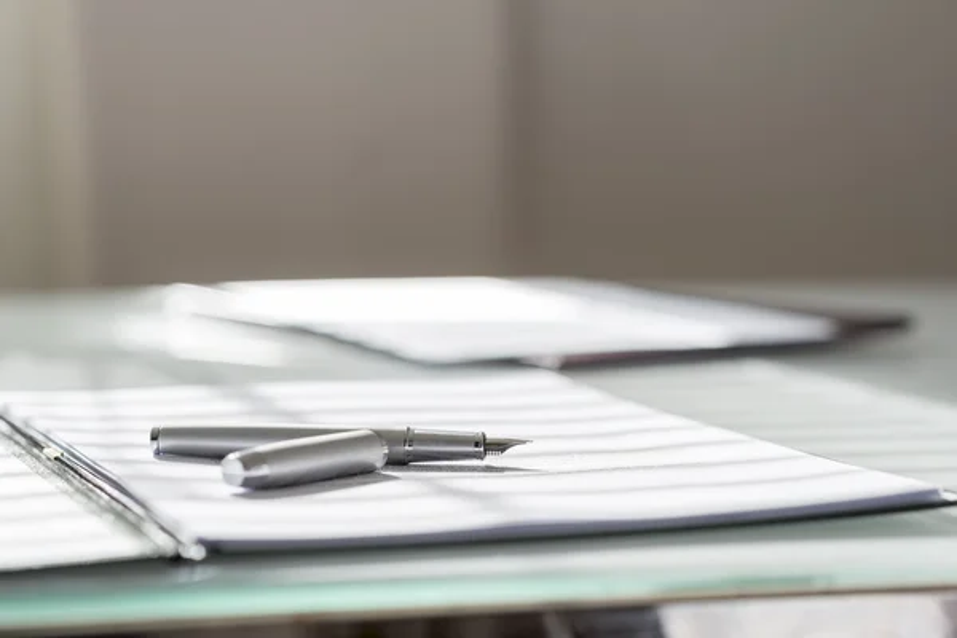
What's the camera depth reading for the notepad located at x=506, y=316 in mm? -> around 1256 mm
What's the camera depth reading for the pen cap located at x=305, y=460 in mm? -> around 682 mm
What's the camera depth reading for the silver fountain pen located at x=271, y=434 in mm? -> around 724 mm
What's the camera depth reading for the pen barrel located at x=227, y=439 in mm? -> around 723 mm
